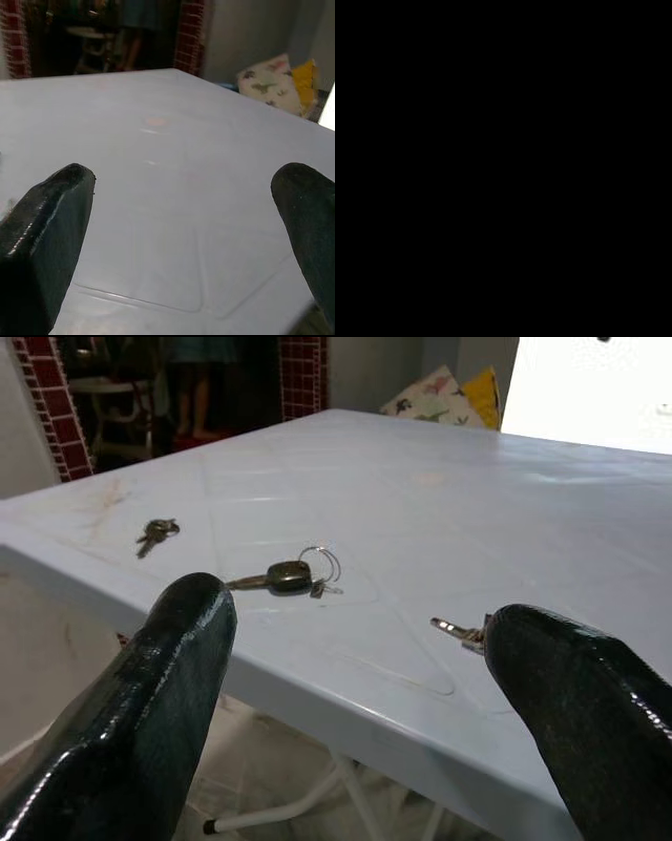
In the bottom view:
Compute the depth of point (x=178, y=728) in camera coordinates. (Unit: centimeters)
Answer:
7.0 cm
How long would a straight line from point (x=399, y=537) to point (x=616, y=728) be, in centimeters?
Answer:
33.7 cm
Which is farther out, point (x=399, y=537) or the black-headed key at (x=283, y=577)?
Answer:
Point (x=399, y=537)
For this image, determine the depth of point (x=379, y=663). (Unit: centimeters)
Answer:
24.7 cm
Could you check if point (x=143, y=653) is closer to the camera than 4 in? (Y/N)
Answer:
Y
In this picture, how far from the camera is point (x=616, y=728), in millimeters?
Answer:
65 mm
